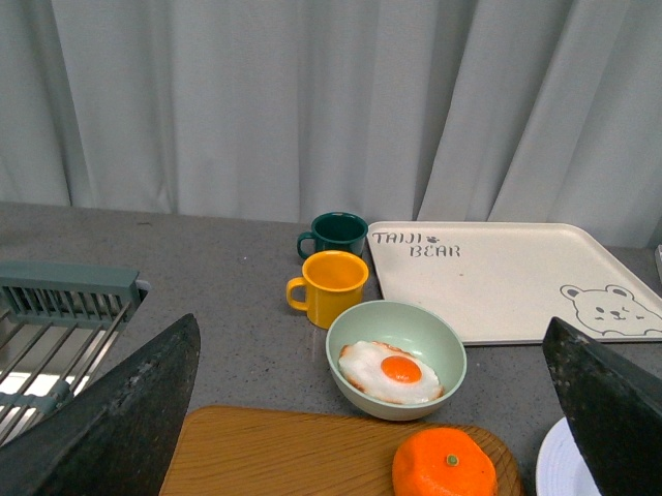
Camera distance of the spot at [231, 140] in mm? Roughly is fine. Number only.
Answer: 633
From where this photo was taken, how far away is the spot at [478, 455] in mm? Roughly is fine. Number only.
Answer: 302
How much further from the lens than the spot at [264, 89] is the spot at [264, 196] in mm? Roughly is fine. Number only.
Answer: 100
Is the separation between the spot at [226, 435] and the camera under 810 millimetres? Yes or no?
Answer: Yes
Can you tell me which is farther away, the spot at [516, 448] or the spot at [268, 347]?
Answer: spot at [268, 347]
